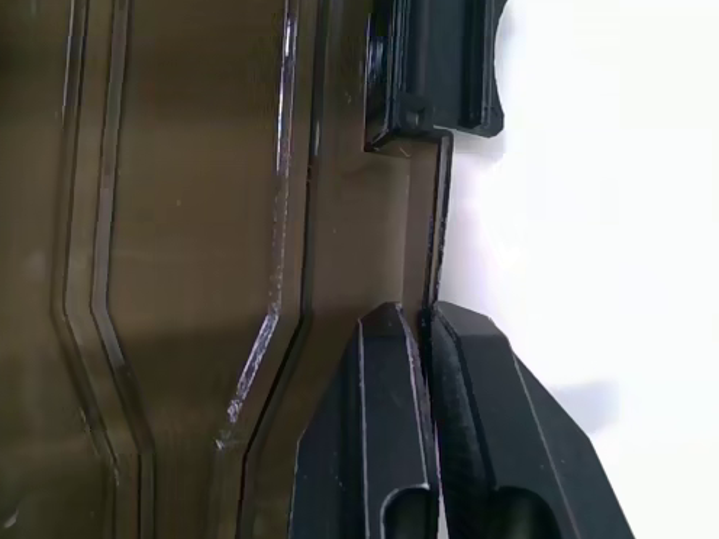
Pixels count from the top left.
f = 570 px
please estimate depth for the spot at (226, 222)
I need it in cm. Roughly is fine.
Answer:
10 centimetres
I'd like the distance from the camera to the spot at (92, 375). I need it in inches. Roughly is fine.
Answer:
3 inches
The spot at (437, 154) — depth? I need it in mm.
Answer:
105 millimetres
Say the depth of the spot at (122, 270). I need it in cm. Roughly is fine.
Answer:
9 centimetres
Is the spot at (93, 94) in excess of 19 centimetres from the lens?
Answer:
No
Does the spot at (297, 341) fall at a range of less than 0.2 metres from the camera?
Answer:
Yes
